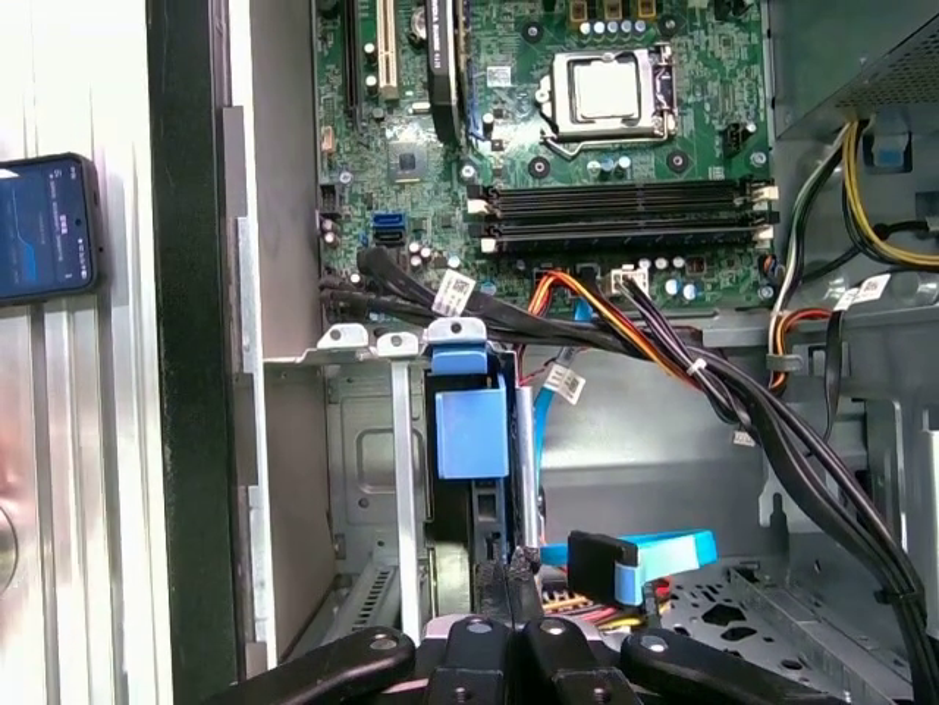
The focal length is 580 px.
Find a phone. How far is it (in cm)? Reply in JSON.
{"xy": [44, 226], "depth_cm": 32.2}
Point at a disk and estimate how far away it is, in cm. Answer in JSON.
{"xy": [470, 435], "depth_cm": 17.3}
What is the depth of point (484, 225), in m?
0.297
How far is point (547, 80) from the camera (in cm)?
31.4
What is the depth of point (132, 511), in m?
0.335
